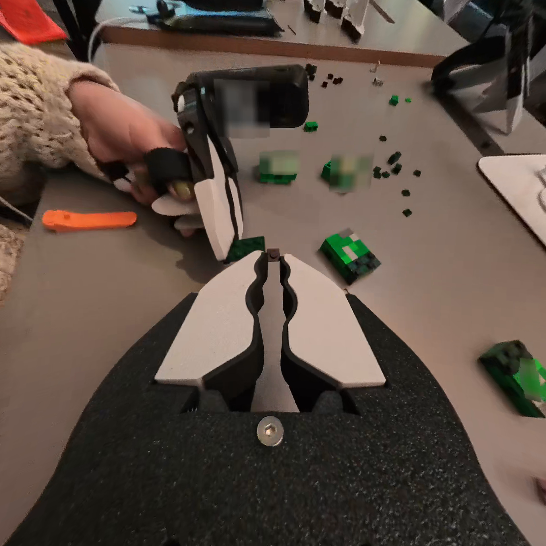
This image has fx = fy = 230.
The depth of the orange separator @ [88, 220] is 21.0 cm.
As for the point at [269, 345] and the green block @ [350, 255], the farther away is the green block @ [350, 255].
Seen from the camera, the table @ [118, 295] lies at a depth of 18.8 cm.
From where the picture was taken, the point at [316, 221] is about 25.1 cm away.
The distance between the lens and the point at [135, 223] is 22.2 cm.
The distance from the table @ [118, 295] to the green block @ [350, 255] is 20.4 cm.
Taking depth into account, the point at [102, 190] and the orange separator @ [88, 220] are 4.6 cm apart.
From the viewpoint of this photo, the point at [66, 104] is 17.6 cm away.
